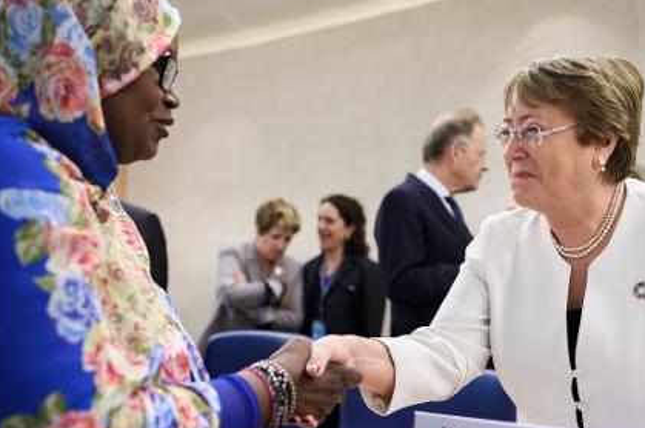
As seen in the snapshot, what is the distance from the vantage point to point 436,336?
1.70 metres

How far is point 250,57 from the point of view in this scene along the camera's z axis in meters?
6.24

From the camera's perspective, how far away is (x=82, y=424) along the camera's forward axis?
2.73 ft

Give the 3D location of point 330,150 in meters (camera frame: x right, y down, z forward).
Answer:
(0.06, -0.50, 5.67)

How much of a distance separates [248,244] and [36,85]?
342 centimetres

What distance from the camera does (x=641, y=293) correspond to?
56.8 inches

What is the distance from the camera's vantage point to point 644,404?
1.38 m

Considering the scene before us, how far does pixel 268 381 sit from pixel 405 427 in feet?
3.77

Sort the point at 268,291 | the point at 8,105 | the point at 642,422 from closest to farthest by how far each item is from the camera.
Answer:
the point at 8,105
the point at 642,422
the point at 268,291

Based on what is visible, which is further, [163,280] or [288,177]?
[288,177]

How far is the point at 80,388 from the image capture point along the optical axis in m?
0.84

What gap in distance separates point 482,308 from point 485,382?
394mm

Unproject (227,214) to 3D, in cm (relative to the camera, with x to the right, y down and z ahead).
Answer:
(-83, 1, 629)

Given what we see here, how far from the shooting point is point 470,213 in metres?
4.93

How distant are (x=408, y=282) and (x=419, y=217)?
0.95ft

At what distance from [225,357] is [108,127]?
5.58 ft

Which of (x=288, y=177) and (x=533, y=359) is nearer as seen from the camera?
(x=533, y=359)

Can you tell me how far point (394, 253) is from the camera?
302cm

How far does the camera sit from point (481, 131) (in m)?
3.27

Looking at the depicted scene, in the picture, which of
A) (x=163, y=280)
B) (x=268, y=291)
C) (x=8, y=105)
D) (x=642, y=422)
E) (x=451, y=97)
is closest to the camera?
(x=8, y=105)

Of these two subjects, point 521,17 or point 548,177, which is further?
point 521,17

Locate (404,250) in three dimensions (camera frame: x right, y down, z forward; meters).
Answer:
(0.35, 0.15, 2.99)

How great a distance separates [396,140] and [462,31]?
2.97ft
